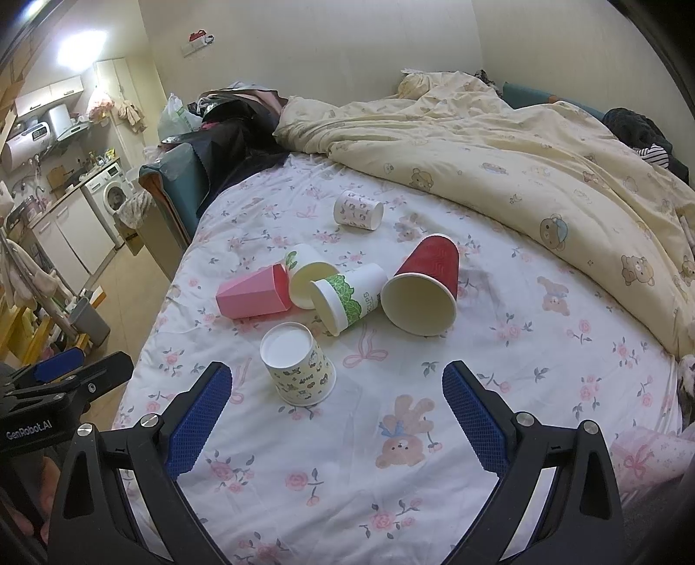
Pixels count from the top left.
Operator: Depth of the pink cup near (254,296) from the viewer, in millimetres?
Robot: about 335 mm
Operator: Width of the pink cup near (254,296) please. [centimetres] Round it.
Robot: about 6 cm
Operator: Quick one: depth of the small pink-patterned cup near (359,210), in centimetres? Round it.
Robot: about 45 cm
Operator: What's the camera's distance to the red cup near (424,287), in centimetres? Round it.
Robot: about 27 cm
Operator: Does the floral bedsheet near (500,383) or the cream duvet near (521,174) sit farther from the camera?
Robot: the cream duvet
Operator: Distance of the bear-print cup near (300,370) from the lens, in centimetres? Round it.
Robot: about 23 cm
